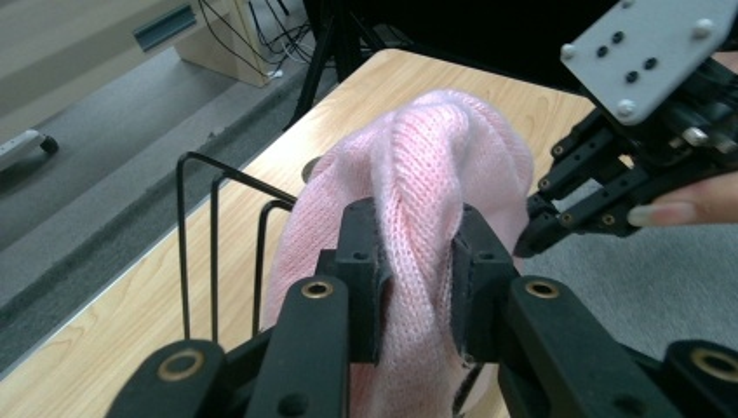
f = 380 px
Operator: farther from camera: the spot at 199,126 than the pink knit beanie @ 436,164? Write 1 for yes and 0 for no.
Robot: 1
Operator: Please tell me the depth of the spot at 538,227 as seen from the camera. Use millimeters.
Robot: ~230mm
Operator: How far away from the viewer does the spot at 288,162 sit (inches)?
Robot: ~16.7in
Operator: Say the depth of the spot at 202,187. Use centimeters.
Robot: ~125.5cm
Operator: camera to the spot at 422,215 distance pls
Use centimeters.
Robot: ~8.9cm
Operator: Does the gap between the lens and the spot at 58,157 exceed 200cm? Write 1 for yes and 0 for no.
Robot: 0
